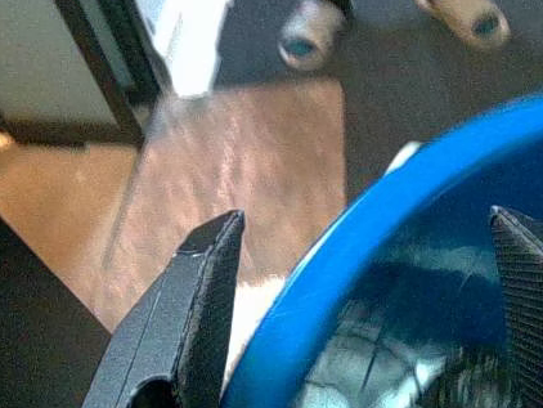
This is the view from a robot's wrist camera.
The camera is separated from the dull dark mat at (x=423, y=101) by 93.7 cm.
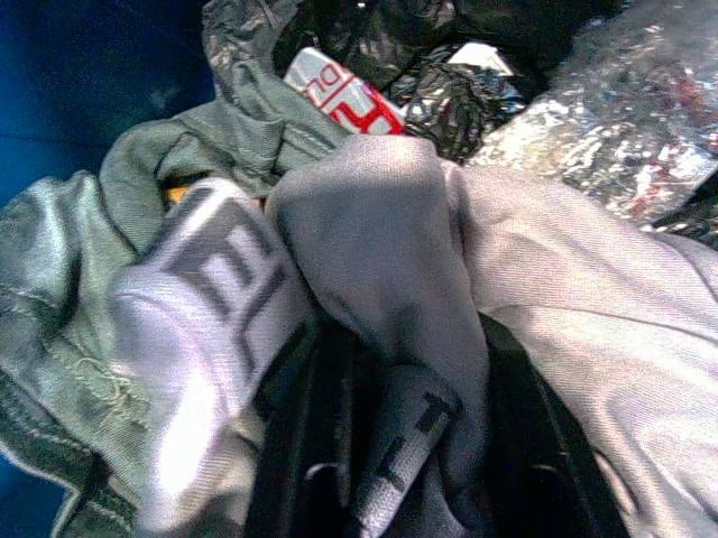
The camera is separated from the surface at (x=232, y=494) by 8.2 cm.
